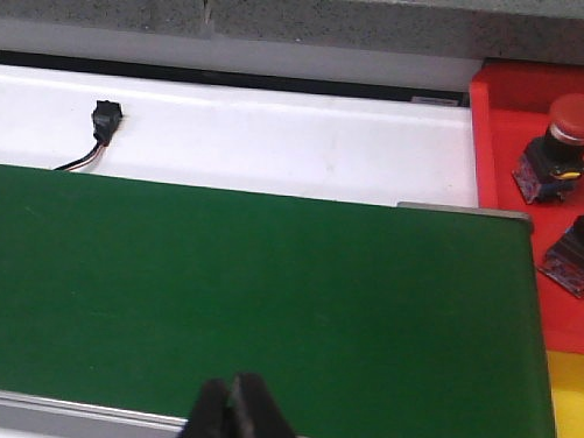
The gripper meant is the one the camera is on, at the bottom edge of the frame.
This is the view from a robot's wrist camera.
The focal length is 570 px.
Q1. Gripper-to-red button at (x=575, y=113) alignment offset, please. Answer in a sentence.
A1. For the TCP to aim directly at the red button at (x=575, y=113), the required in-plane correction is 0.217 metres to the right and 0.032 metres up.

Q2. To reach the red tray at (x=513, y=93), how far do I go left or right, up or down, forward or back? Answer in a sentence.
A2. Expressed in the hand's own frame, the displacement to the red tray at (x=513, y=93) is 0.224 metres to the right, 0.038 metres up and 0.386 metres forward.

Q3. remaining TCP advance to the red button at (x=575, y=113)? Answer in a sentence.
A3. Along the tool axis, the red button at (x=575, y=113) sits beyond the tool tip by 0.283 metres.

